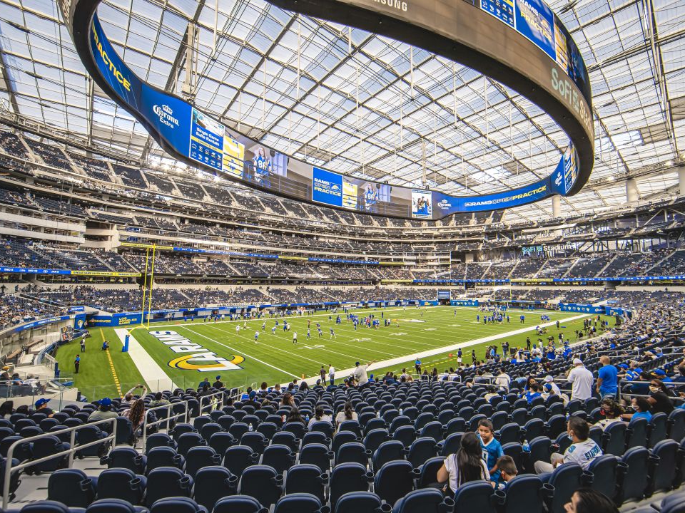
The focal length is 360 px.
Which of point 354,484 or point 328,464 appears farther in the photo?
point 328,464

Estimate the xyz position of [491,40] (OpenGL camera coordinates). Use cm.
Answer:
(260, 378, -613)

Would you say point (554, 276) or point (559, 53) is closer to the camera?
point (559, 53)

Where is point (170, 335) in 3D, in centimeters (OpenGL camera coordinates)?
(-1438, -663, -3055)

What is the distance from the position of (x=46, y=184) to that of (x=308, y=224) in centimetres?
4329

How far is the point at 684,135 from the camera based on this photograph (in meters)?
35.1

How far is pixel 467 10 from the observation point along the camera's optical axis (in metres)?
5.89

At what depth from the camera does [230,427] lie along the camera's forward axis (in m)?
7.01

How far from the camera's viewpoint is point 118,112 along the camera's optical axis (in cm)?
3487

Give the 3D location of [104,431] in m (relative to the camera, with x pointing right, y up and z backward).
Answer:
(-4.78, -3.53, -7.37)

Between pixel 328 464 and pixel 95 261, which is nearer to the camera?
pixel 328 464

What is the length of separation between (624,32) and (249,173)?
24.9m

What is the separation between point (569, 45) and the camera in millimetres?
8504

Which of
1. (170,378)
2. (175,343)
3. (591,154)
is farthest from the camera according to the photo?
(175,343)

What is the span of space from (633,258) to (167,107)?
218 feet

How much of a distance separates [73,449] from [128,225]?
5440 cm

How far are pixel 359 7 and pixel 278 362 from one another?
2018 cm

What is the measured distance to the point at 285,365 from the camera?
69.8 ft

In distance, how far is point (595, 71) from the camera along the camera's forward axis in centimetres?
2531

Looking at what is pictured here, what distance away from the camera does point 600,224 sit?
61084 mm

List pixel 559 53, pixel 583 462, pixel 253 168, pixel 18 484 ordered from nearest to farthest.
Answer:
pixel 583 462
pixel 18 484
pixel 559 53
pixel 253 168

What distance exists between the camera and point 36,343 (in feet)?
72.9

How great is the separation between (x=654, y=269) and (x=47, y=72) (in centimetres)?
7071
